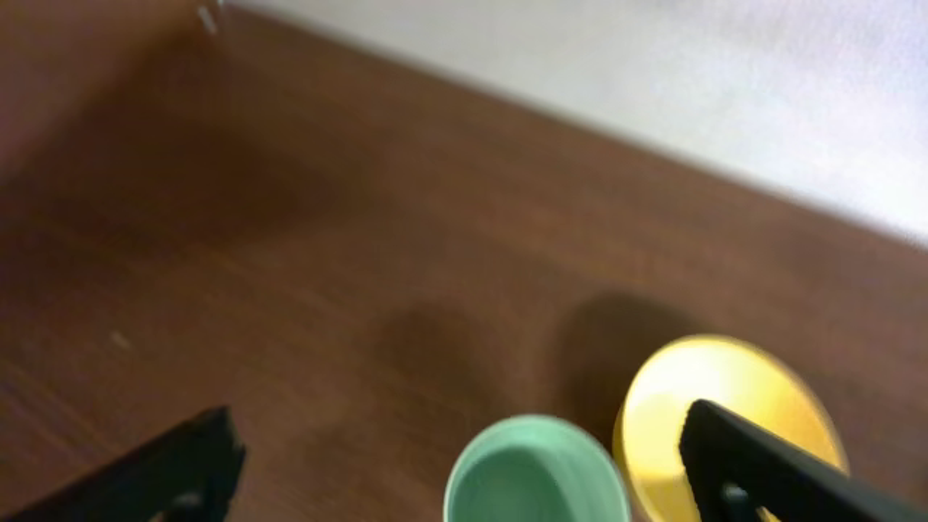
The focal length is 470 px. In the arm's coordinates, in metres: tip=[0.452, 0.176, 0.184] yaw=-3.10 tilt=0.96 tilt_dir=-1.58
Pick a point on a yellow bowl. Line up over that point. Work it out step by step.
Yellow bowl: at (706, 367)
Going straight down, the gripper lands at: (437, 486)
Offset right in the image ≈ 0.161 m
Offset up in the image ≈ 0.066 m
Image right, in the arm's axes = (cos(yaw), sin(yaw)) = (cos(-3.10), sin(-3.10)) = (-0.999, -0.042)
Image up, in the arm's axes = (-sin(yaw), cos(yaw)) = (0.042, -0.999)
Move = offset right · image right + offset up · image up = 0.161 · (-0.999, -0.042) + 0.066 · (0.042, -0.999) = (-0.158, -0.073) m
New position = tip + move = (0.452, 0.176) + (-0.158, -0.073) = (0.294, 0.103) m
Distance to move = √((-0.158)² + (-0.073)²) = 0.174 m
Lined up before moving (within 0.02 m)? 0.174 ≥ 0.02, so no
